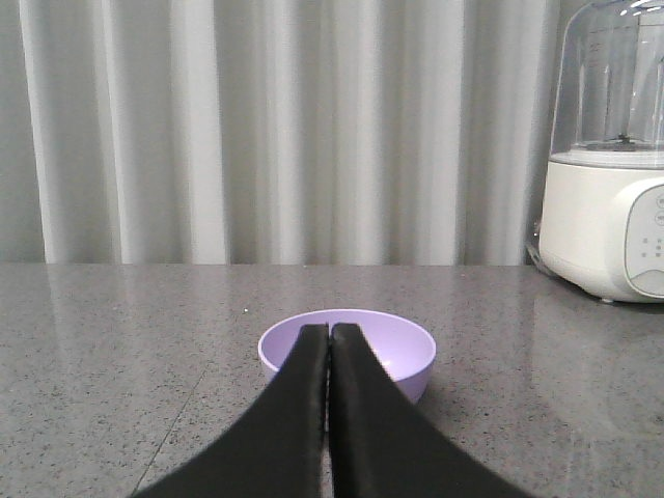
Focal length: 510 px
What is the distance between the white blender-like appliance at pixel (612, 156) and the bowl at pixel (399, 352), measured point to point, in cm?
roughly 38.7 cm
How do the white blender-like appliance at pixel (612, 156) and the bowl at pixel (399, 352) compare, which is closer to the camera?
the bowl
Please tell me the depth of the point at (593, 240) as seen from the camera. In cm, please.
roughly 61.3 cm
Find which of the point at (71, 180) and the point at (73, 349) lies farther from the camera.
the point at (71, 180)
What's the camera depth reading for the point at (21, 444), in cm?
roughly 36.5 cm
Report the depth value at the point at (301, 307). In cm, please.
roughly 62.6 cm
